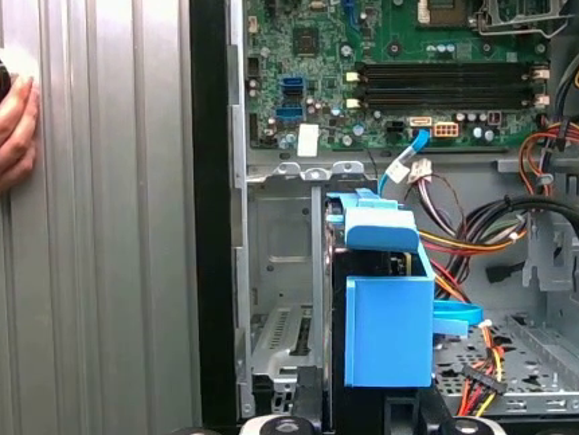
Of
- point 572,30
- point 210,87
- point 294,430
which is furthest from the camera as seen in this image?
point 572,30

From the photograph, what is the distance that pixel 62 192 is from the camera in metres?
0.470

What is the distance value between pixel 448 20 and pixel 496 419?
0.294 m

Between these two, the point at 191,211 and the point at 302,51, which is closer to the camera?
the point at 302,51

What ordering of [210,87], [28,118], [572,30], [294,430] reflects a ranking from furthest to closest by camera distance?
[28,118] → [572,30] → [210,87] → [294,430]

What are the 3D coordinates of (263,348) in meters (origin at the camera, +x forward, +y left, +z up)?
(0.352, 0.016, -0.085)

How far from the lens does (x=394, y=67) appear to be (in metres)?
0.413

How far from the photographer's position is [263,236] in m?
0.455

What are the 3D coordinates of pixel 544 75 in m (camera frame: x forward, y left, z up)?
(0.390, -0.198, 0.110)

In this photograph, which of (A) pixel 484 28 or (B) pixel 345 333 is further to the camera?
(A) pixel 484 28

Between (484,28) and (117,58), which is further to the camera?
(117,58)

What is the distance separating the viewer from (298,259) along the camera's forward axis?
45.5cm

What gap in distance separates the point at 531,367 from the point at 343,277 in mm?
276

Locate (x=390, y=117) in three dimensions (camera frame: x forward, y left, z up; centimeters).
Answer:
(42.0, -8.1, 8.1)

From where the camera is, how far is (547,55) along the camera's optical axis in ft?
1.339

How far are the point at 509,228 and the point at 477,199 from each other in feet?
0.152

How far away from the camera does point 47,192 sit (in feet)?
1.550

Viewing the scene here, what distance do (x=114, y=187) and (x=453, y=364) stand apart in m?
0.309

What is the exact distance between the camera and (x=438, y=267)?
37.5cm

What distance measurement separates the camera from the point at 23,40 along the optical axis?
0.459 metres

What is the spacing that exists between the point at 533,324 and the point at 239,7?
34.4 cm

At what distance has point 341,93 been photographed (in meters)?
0.421

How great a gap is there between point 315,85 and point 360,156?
0.068 metres
